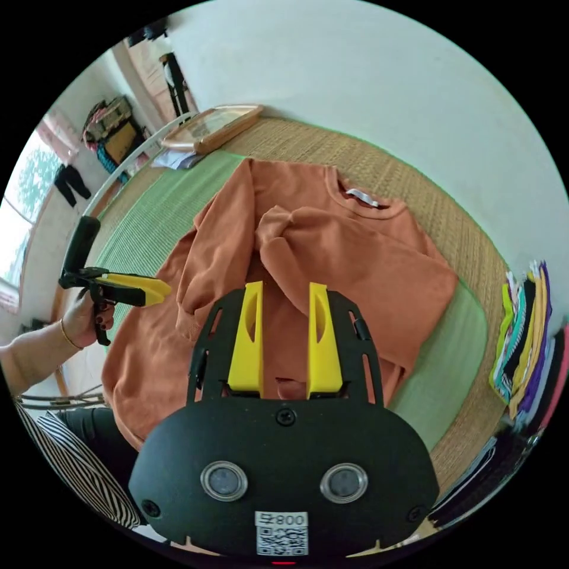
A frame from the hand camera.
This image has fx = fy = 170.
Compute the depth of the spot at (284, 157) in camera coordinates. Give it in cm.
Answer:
38.9 cm
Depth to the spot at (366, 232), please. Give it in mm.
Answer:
306 mm
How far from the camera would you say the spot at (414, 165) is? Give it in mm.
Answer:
343 mm
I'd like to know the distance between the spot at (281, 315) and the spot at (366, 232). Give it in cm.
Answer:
23.6 cm
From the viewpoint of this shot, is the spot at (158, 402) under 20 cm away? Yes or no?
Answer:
no
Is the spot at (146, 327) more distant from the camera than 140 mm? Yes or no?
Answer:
yes
